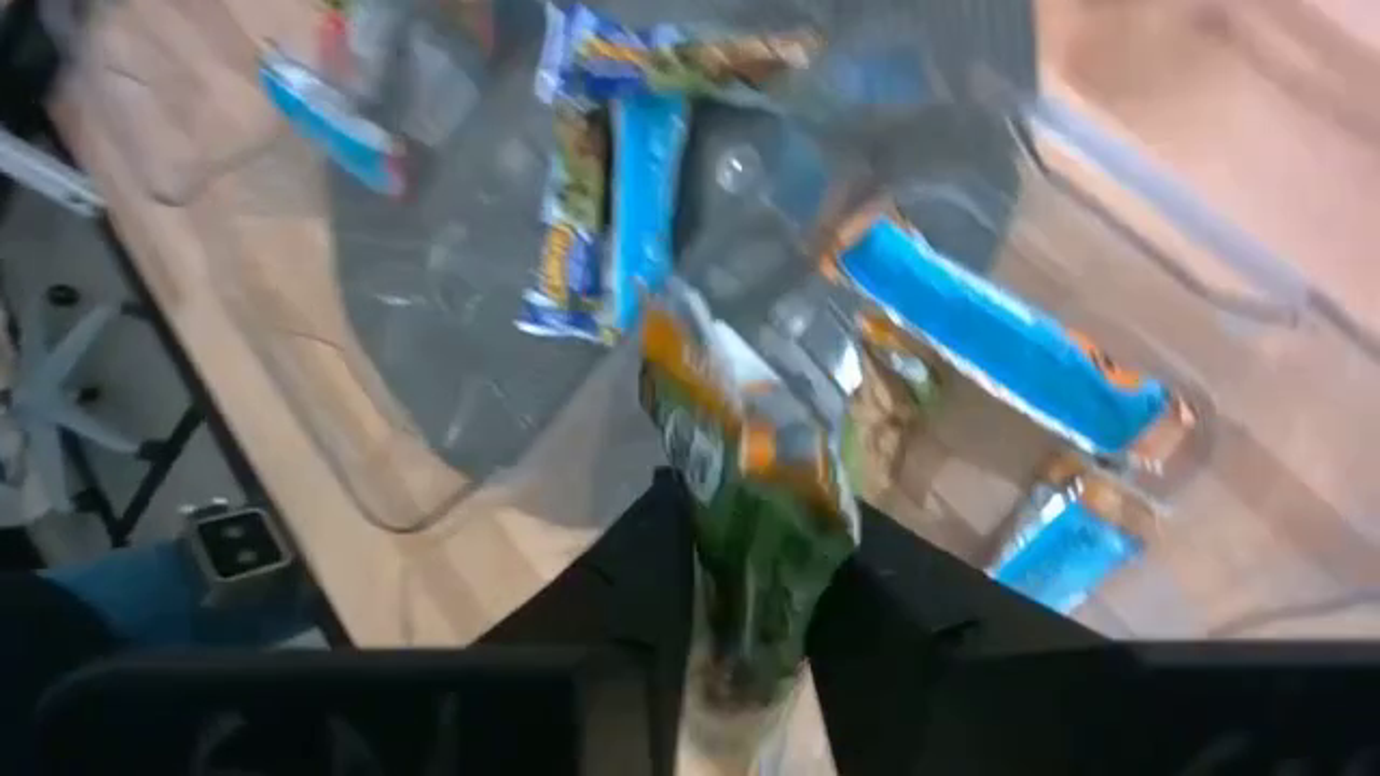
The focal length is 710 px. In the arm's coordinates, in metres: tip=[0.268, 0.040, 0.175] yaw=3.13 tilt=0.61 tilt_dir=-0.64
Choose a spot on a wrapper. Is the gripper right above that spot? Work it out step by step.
Wrapper: pixel (753, 583)
Spot straight below the gripper: (945, 426)
Error right in the picture ≈ 0.010 m, after correcting for the viewing angle (in raw pixels, the point is left of the landing spot)
Error up in the picture ≈ -0.005 m
Picture right, in the arm's axes = (cos(yaw), sin(yaw)) = (cos(3.13), sin(3.13)) = (-1.000, 0.012)
Picture up, in the arm's axes = (-sin(yaw), cos(yaw)) = (-0.012, -1.000)
Move = error right × picture right + error up × picture up = 0.010 × (-1.000, 0.012) + (-0.005) × (-0.012, -1.000) = (-0.010, 0.005) m
New position = tip + move = (0.268, 0.040) + (-0.010, 0.005) = (0.258, 0.045) m
Length of the move = √((-0.010)² + 0.005²) = 0.011 m
Lined up (within 0.02 m)? 0.011 < 0.02, so yes
